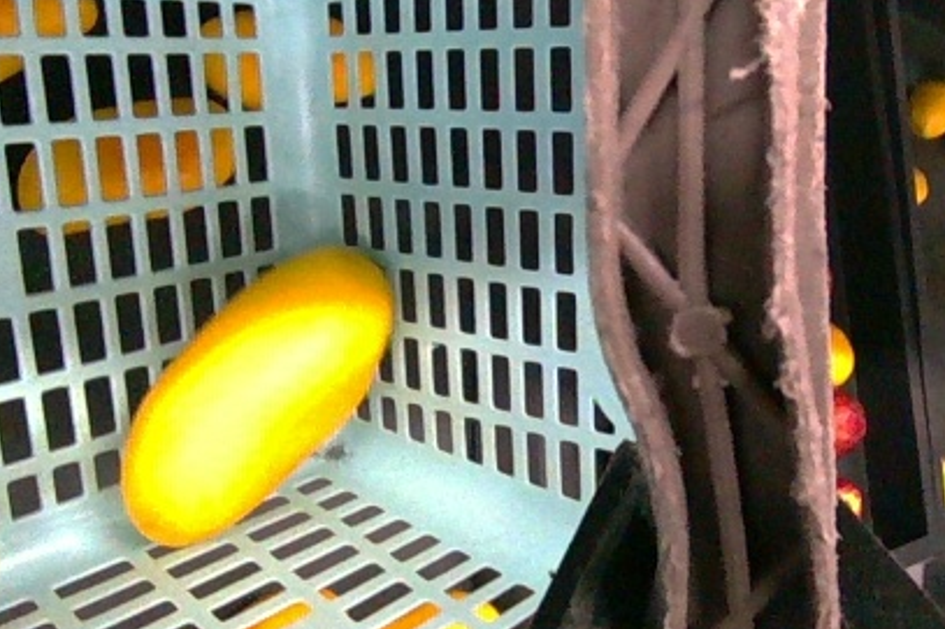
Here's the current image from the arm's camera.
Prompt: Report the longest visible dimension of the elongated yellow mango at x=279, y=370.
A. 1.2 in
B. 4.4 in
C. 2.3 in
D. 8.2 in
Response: B

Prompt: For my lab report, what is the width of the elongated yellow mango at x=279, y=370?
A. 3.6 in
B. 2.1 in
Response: B

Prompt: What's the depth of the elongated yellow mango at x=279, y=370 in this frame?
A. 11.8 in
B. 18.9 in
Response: A

